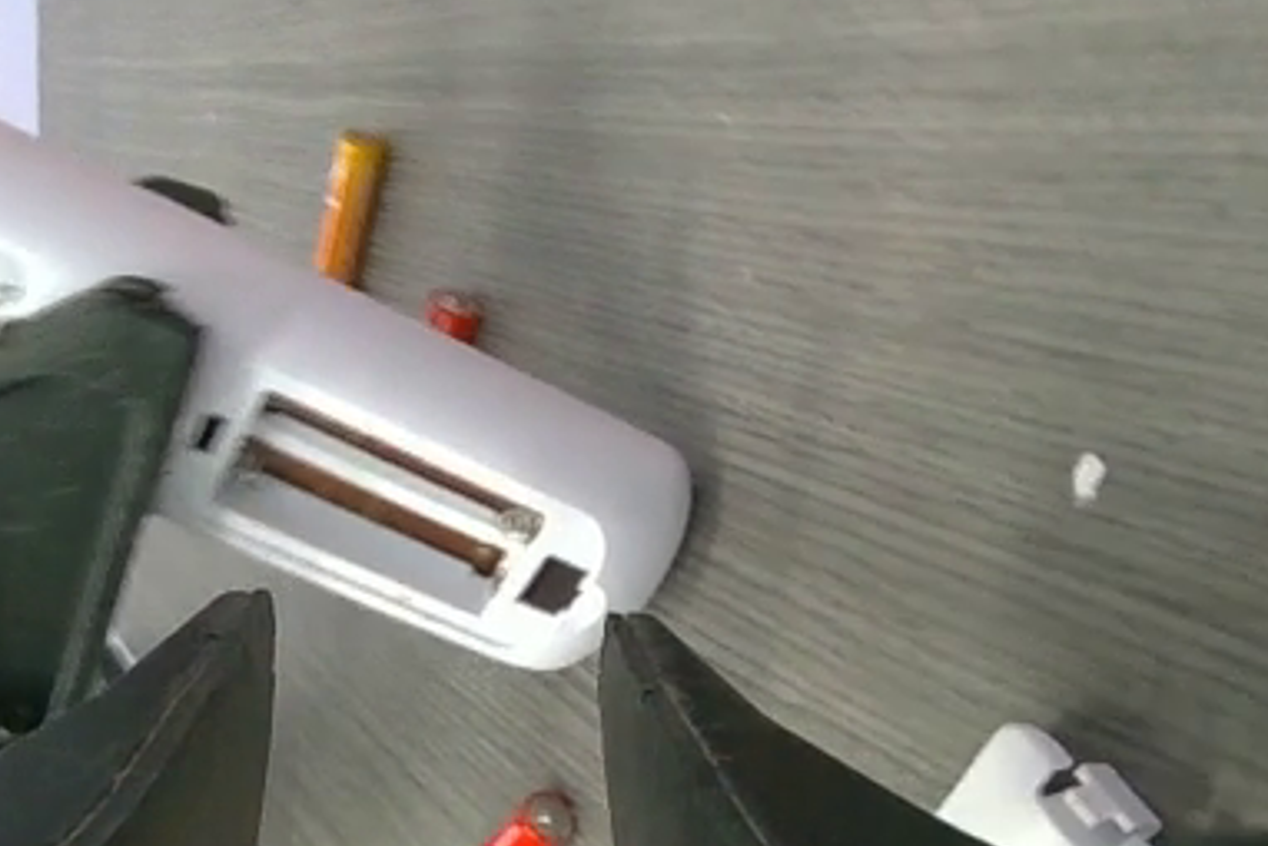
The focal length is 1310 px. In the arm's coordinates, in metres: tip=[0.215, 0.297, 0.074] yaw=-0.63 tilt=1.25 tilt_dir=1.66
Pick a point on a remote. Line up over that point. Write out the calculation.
Remote: pixel (386, 479)
Spot straight below the gripper: (840, 595)
Gap right in the picture ≈ -0.037 m
Gap up in the picture ≈ 0.014 m
Picture right, in the arm's axes = (cos(yaw), sin(yaw)) = (cos(-0.63), sin(-0.63)) = (0.808, -0.589)
Picture up, in the arm's axes = (-sin(yaw), cos(yaw)) = (0.589, 0.808)
Move = gap right · picture right + gap up · picture up = -0.037 · (0.808, -0.589) + 0.014 · (0.589, 0.808) = (-0.022, 0.033) m
New position = tip + move = (0.215, 0.297) + (-0.022, 0.033) = (0.193, 0.330) m
Distance to move = √((-0.022)² + 0.033²) = 0.040 m
Already lined up (within 0.02 m)? 0.040 ≥ 0.02, so no
